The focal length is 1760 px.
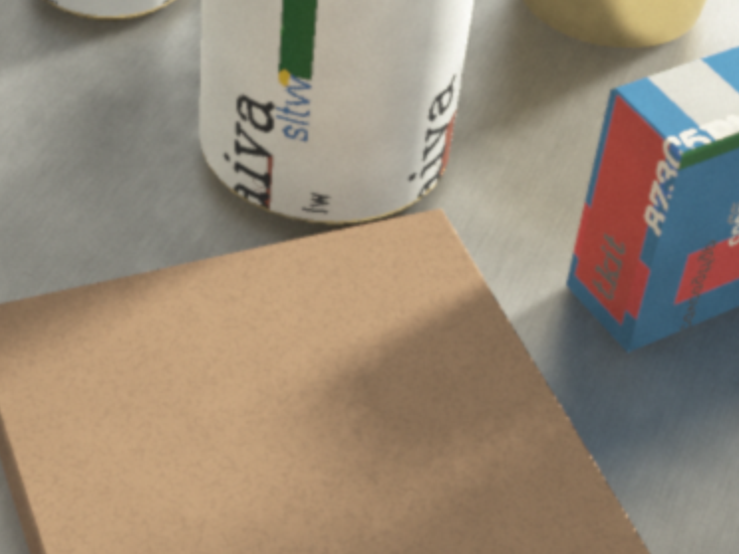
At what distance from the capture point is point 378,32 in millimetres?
448

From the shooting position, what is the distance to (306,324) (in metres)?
0.441

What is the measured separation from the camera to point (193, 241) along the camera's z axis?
1.607 ft

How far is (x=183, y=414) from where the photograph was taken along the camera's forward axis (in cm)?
41.8

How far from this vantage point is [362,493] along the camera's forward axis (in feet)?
1.330

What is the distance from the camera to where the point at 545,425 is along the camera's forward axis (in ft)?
1.392

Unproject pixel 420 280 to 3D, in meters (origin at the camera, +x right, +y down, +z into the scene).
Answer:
(0.013, 0.001, 0.456)

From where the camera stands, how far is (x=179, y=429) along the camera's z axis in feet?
1.359

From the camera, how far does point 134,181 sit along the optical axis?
505mm

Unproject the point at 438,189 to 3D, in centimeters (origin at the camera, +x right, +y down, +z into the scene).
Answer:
(2.0, -2.5, 51.3)

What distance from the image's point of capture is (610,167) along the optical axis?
450mm
